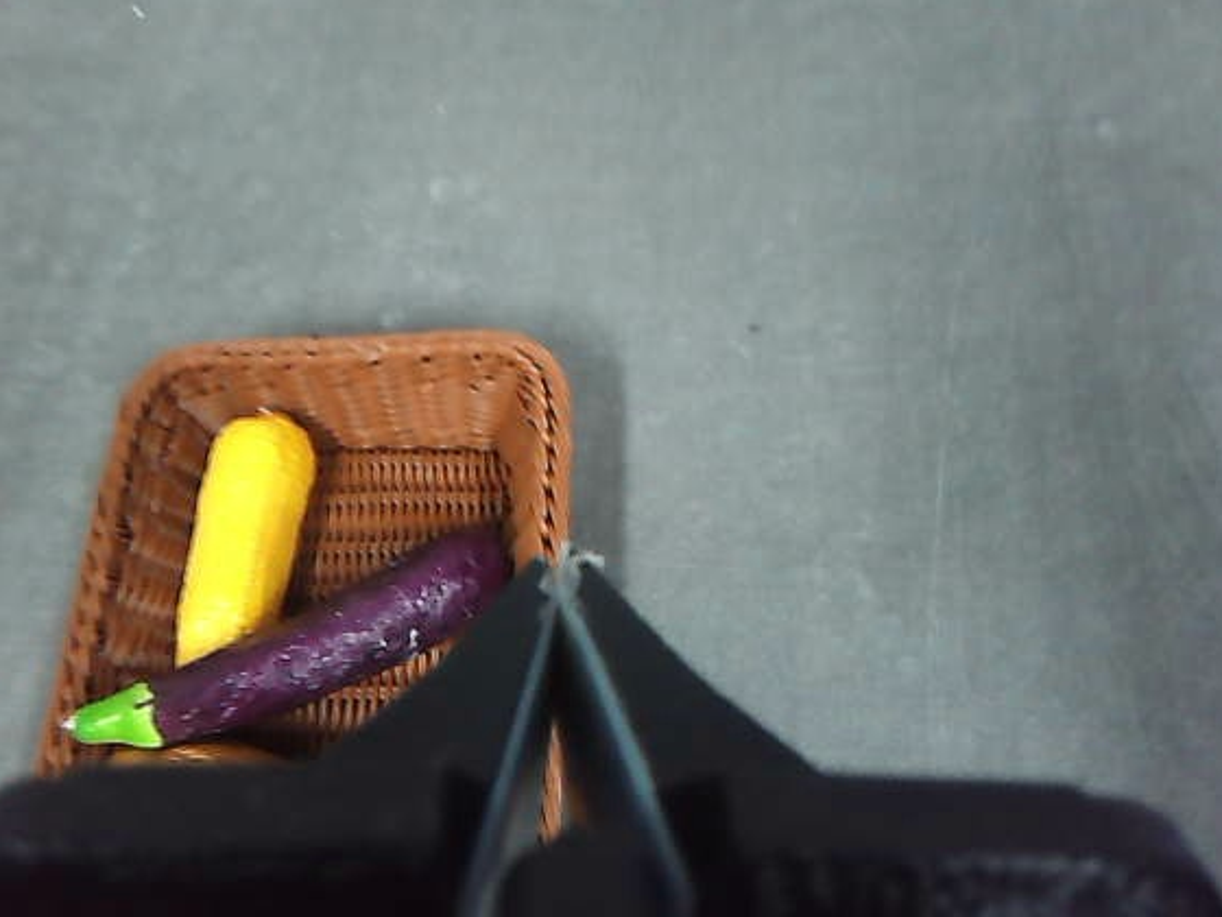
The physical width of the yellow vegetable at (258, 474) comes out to four centimetres.
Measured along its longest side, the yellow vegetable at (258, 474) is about ten centimetres.
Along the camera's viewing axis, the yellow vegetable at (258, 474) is forty-one centimetres out.
